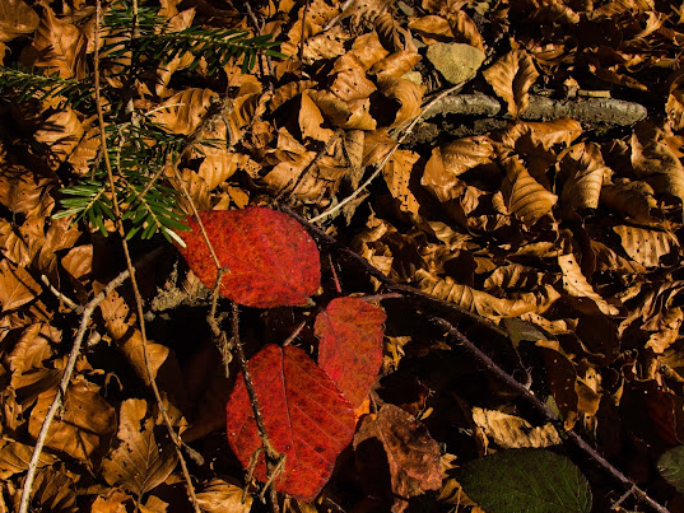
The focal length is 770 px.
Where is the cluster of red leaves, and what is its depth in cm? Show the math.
Location: (288, 372)
Edge pixels: (247, 209), (321, 489)
Apparent span = sqrt((321 - 247)**2 + (489 - 209)**2) = 290 px
Real span ~ 13.2 cm
Depth = focal length * real span / apparent span = 770 * 13.2 / 290 = 35.0 cm
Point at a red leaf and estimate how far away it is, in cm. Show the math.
Location: (292, 419)
Edge pixels: (266, 346), (315, 498)
Apparent span = sqrt((315 - 266)**2 + (498 - 346)**2) = 160 px
Real span ~ 7.2 cm
Depth = focal length * real span / apparent span = 770 * 7.2 / 160 = 34.6 cm
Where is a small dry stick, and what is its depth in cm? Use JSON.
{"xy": [632, 484], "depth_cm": 38.2}
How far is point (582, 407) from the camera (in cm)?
42.0
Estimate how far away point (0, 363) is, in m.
0.368
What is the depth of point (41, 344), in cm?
37.8
